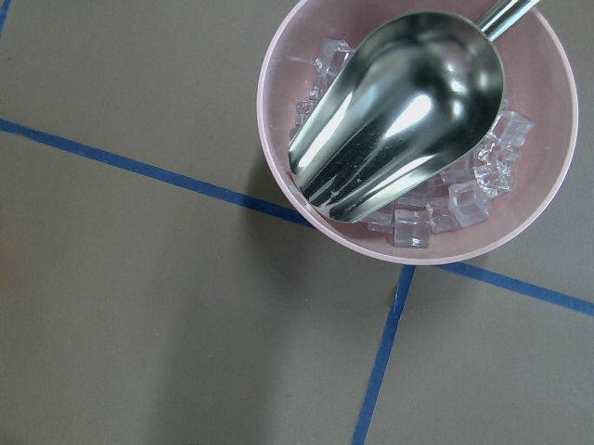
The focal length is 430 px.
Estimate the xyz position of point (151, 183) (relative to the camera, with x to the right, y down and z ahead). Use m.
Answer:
(-0.123, -0.032, 0.360)

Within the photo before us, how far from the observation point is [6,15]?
0.376 meters

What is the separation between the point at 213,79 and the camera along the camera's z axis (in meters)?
0.368

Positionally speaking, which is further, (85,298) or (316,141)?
(85,298)

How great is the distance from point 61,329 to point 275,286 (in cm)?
17.7

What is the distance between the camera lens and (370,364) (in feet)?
1.130

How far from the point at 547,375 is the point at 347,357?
0.160 m

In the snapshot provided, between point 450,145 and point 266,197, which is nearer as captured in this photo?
point 450,145

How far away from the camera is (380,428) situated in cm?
33.9

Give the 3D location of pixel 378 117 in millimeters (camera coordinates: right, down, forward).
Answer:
(53, -69, 287)

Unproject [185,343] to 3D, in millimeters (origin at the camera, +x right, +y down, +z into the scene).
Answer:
(-91, 99, 347)

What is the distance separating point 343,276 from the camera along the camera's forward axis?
1.153ft

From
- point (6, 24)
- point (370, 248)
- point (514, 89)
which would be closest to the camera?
point (370, 248)

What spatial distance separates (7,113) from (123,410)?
0.268 m

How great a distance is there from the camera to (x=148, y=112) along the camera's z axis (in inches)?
14.40

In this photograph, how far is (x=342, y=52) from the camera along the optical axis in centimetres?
32.5

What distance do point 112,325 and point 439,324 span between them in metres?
0.265

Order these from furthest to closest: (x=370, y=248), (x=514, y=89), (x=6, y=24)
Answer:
1. (x=6, y=24)
2. (x=514, y=89)
3. (x=370, y=248)

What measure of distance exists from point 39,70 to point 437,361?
0.415 m

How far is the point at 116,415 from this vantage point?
0.342 metres

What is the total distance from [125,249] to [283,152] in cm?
16.1

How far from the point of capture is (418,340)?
0.346 m

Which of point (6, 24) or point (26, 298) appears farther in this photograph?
point (6, 24)
